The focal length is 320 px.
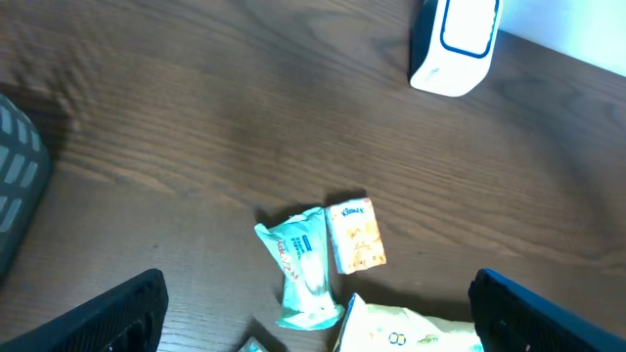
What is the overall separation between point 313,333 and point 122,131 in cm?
29.1

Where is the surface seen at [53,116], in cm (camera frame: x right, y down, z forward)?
(-25.9, -5.9, 31.0)

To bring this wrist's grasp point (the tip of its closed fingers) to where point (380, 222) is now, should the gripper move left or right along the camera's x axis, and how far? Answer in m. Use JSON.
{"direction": "right", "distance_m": 0.080}

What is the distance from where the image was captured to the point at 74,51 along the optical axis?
327 mm

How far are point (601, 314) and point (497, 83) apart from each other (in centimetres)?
36.2

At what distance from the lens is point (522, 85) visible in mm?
491

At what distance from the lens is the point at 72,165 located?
12.08 inches

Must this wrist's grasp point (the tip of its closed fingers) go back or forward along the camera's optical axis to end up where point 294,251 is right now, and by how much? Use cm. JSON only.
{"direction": "forward", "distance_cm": 21.5}

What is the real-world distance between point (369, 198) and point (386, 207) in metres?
0.026

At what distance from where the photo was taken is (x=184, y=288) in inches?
12.32

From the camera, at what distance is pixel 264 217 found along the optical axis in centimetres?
34.7

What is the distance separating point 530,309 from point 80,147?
14.78 inches

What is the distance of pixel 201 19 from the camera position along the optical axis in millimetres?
371

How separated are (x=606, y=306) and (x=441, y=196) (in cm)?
30.4

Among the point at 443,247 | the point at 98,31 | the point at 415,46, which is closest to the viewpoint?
the point at 98,31

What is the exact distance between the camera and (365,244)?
13.33 inches

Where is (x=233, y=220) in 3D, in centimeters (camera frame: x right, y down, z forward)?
(-8.8, 4.7, 33.8)

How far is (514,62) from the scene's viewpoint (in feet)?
1.625

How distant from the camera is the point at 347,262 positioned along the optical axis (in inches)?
13.00

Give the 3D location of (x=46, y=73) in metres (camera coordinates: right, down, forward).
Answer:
(-0.270, -0.103, 0.316)

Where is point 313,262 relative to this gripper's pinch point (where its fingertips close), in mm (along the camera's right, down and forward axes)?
(-1, 51, 219)

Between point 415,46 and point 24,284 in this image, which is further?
point 415,46

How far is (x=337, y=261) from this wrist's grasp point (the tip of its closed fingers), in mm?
249

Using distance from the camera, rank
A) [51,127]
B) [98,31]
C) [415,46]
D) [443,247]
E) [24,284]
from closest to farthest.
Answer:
[24,284] → [51,127] → [98,31] → [443,247] → [415,46]

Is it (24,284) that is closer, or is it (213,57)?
(24,284)

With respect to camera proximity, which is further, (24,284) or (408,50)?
(408,50)

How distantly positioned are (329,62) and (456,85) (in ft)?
0.563
